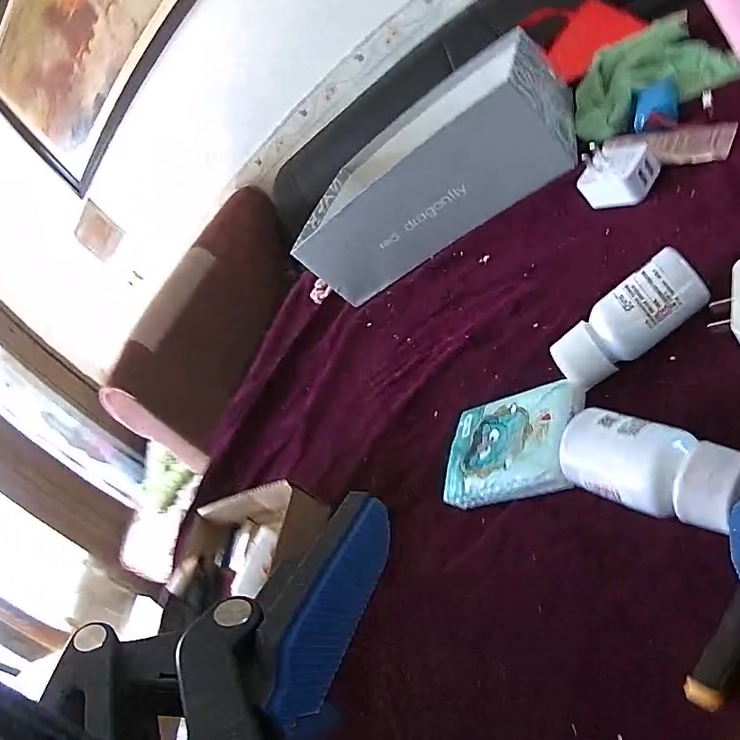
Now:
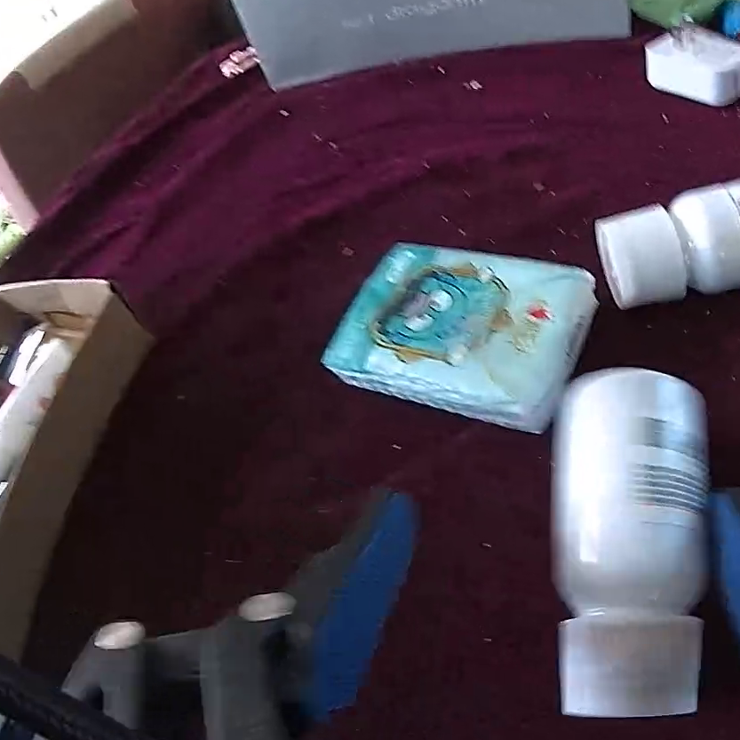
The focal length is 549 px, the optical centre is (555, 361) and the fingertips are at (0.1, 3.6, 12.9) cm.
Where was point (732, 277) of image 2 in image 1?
[639, 345]
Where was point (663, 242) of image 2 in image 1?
[583, 345]
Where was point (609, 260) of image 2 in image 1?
[564, 369]
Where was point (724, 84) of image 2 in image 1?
[634, 185]
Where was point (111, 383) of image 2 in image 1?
[306, 545]
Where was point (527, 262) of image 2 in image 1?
[534, 389]
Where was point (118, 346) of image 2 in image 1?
[305, 520]
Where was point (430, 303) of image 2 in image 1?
[488, 439]
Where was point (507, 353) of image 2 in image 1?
[534, 447]
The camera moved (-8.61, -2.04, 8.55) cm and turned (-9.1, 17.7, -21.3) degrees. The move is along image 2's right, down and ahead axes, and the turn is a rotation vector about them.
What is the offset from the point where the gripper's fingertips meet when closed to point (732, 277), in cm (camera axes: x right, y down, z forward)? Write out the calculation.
Match in image 1: (639, 345)
Lens distortion: small
With the camera's turn undone = (639, 345) rotated by (9.1, -17.7, 21.3) degrees = (488, 259)
Disparity in x = 488 - 732 = -244 px
Pixels from centre = 488 - 555 = -67 px
Depth = (focal length × move right - pixels from centre × move ahead) / disparity = (549 × (-8.61) - (-67) × 8.55) / (-244) = (-4726.89 - (-572.85)) / (-244) = -4154.04 / (-244) = 17.0 cm
Right of the camera ≈ 5.7 cm
Down from the camera ≈ -2.7 cm
From the fingertips = (right, down, depth) - fingertips = (5.7, -2.7, 17.0) - (0.1, 3.6, 12.9) = (5.6, -6.3, 4.1) cm
Between the fingers? no
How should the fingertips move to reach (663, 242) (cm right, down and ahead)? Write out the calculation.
Match in image 1: (583, 345)
Lens distortion: small
With the camera's turn undone = (583, 345) rotated by (9.1, -17.7, 21.3) degrees = (434, 236)
Disparity in x = 434 - 663 = -229 px
Pixels from centre = 434 - 555 = -121 px
Depth = (focal length × move right - pixels from centre × move ahead) / disparity = (549 × (-8.61) - (-121) × 8.55) / (-229) = (-4726.89 - (-1034.55)) / (-229) = -3692.34 / (-229) = 16.1 cm
Right of the camera = (x - centre x) × depth / focal length = (663 - 555) × 16.1 / 549 = 3.2 cm
Down from the camera = (y - centre y) × depth / focal length = (242 - 361) × 16.1 / 549 = -3.5 cm
From the fingertips = (right, down, depth) - fingertips = (3.2, -3.5, 16.1) - (0.1, 3.6, 12.9) = (3.1, -7.1, 3.2) cm
Between the fingers? no
